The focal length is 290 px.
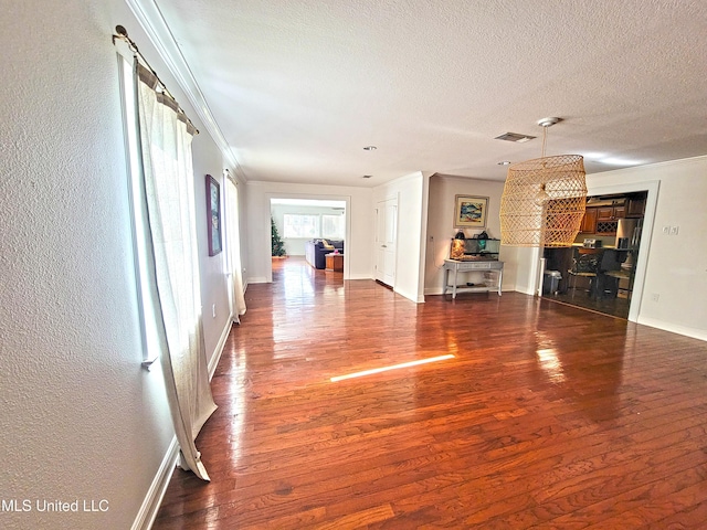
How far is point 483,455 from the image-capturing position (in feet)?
5.79

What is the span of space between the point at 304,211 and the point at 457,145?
947cm

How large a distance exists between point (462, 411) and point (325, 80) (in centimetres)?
255

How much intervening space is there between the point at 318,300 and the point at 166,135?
3.98 meters

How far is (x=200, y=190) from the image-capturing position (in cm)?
246

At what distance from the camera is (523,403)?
228 cm

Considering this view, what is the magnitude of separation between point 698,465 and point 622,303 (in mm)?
4775

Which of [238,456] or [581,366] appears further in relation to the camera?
[581,366]

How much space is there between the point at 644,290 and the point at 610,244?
6.44ft

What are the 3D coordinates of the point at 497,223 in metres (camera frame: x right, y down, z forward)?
(3.08, -0.89, 6.26)

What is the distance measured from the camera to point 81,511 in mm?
916

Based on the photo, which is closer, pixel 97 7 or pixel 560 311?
pixel 97 7

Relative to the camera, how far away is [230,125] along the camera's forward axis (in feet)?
9.49

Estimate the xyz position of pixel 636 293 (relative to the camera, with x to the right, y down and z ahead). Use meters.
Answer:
(4.24, 0.42, 4.38)

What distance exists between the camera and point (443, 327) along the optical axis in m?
4.00

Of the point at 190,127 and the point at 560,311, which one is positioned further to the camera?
the point at 560,311

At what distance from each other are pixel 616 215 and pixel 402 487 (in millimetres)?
6529

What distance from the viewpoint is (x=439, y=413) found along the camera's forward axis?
216 centimetres

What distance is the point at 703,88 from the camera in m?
1.93

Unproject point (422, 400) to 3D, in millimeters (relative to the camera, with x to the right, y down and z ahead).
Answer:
(548, 1074, 2322)

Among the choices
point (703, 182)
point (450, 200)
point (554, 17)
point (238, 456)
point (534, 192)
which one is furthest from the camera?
point (450, 200)

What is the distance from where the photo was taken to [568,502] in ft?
4.80

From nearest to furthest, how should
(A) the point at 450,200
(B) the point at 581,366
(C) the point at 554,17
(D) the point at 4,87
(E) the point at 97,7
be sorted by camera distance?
(D) the point at 4,87 < (E) the point at 97,7 < (C) the point at 554,17 < (B) the point at 581,366 < (A) the point at 450,200
